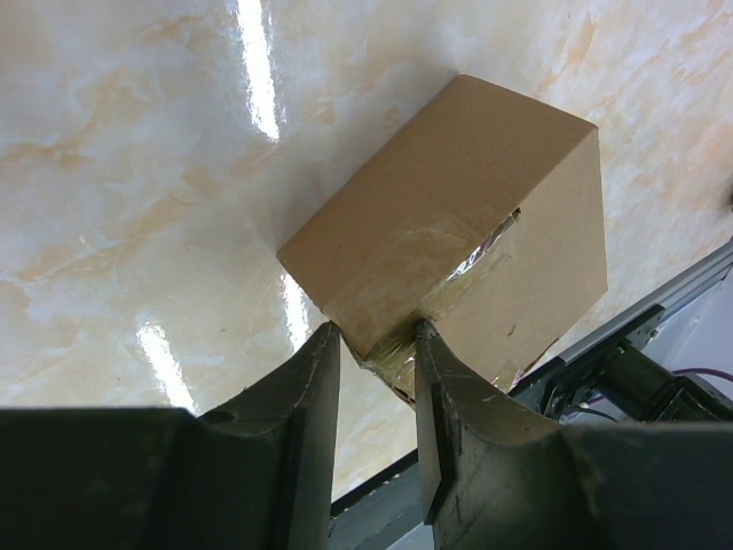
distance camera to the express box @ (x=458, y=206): 14.1 centimetres
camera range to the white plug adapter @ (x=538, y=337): not visible
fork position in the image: not found
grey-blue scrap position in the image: not in frame
